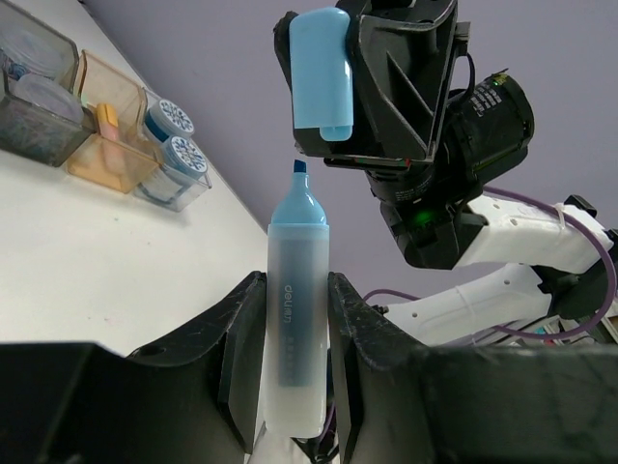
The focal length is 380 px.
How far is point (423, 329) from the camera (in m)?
0.454
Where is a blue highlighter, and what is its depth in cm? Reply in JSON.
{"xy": [323, 101], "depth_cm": 13.5}
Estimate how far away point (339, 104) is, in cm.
13.4
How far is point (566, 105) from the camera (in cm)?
61.1
